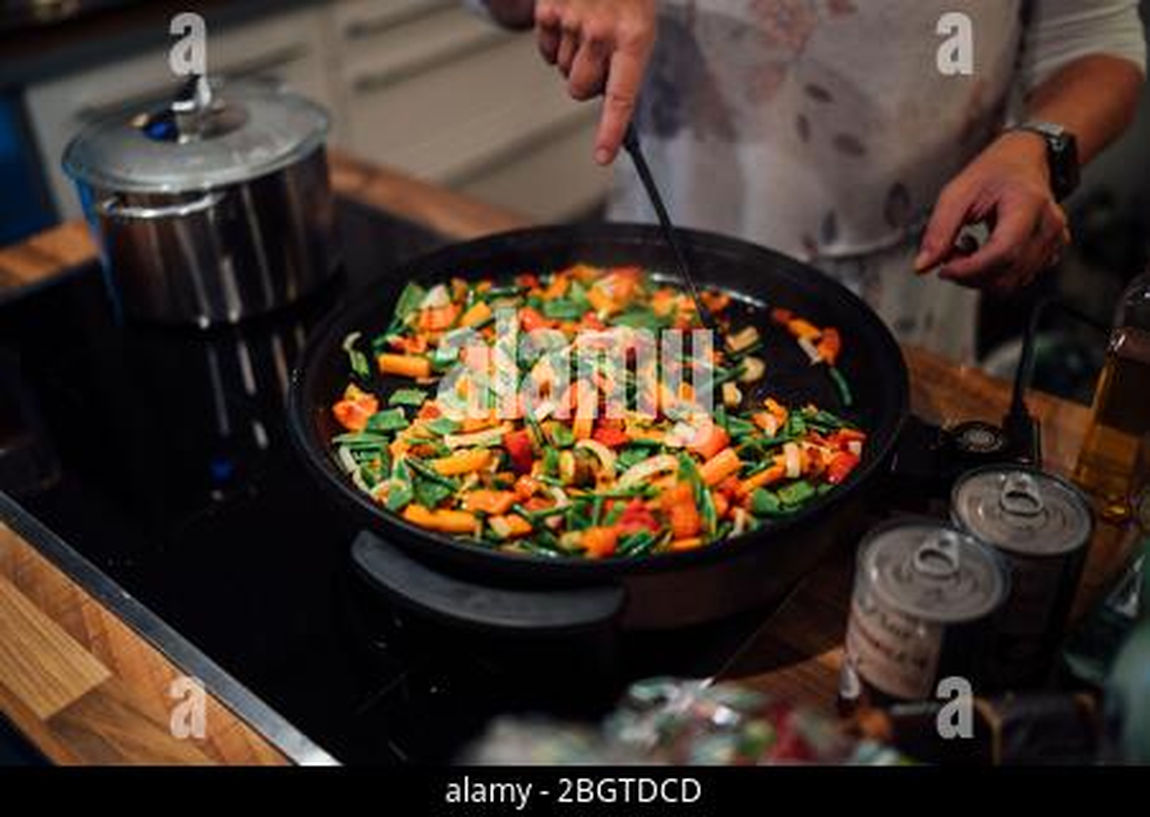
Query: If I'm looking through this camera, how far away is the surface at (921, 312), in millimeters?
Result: 1456
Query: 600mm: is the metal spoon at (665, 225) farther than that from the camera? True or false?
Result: True.
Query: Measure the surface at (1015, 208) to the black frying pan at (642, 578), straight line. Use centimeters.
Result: 41.1
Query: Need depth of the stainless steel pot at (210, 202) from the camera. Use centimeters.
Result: 127.0
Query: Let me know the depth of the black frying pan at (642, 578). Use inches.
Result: 37.7
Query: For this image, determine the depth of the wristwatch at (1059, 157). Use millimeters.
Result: 1204
